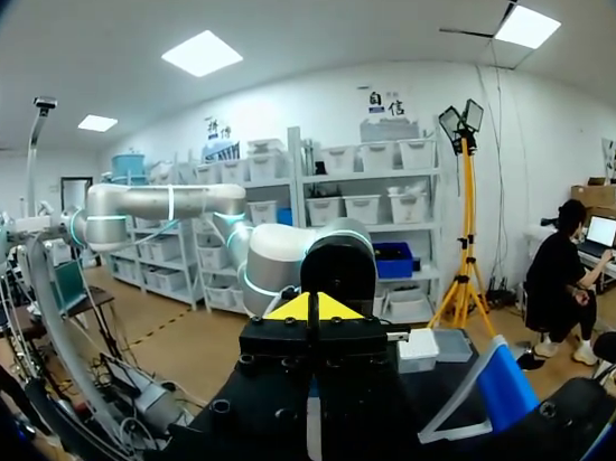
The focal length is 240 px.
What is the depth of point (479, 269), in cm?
202.0
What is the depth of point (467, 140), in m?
1.430
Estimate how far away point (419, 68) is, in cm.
202.5
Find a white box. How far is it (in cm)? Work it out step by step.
Location: (363, 206)
Edges: (346, 209), (378, 209)
Size in the image = 378 - 346 = 32 px
Actual size ≈ 24.6 cm
Distance = focal length * actual size / size in the image = 240 * 24.6 / 32 = 184.5 cm
